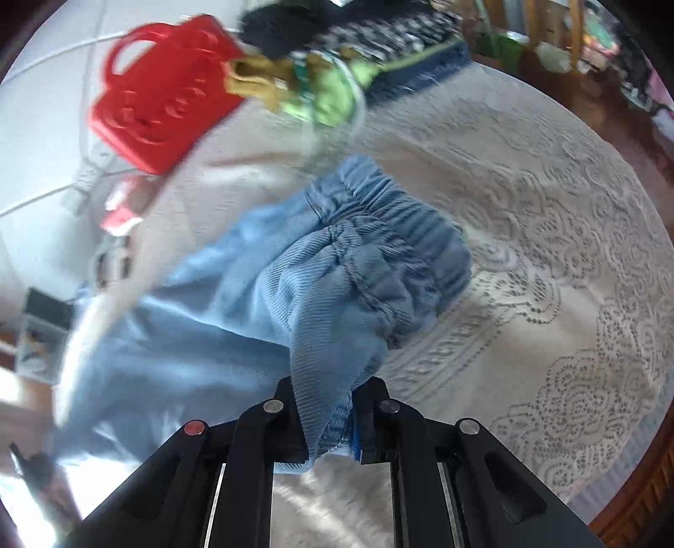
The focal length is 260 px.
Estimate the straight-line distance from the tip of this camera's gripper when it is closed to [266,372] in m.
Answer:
0.053

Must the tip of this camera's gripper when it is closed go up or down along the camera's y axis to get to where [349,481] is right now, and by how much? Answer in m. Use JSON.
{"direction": "down", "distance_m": 0.090}

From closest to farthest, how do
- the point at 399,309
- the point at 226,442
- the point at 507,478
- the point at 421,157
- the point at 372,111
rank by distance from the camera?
the point at 507,478 < the point at 226,442 < the point at 399,309 < the point at 421,157 < the point at 372,111

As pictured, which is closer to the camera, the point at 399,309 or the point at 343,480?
the point at 399,309

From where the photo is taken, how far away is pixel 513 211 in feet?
0.508

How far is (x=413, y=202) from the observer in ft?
0.381

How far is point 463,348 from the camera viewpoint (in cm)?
14.1

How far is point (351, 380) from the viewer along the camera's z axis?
8.9 centimetres

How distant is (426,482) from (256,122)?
44.7cm

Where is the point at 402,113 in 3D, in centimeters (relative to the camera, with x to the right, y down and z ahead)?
(7.7, -19.0, 22.8)

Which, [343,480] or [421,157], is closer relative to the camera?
[343,480]

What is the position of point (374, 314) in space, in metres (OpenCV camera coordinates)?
(0.017, 0.010, 0.102)

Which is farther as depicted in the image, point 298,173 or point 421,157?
point 298,173

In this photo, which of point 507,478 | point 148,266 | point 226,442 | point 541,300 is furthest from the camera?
point 148,266

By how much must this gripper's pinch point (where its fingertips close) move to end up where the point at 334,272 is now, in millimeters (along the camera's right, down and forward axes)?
(0, -43, -22)

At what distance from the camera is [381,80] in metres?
0.214

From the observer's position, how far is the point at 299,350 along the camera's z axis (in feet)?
0.304

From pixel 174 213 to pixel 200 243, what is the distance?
0.121 m

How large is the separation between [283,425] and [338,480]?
0.107m

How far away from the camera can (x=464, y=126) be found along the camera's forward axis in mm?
195

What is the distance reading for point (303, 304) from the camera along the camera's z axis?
10.2 centimetres

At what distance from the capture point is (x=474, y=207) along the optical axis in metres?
0.168

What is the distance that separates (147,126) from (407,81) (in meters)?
0.415

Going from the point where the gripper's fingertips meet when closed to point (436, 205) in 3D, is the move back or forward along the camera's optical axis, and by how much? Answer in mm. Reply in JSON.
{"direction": "forward", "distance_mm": 50}

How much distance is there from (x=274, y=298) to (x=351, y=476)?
0.125 m

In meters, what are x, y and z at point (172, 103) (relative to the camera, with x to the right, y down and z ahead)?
(-0.274, -0.319, 0.299)
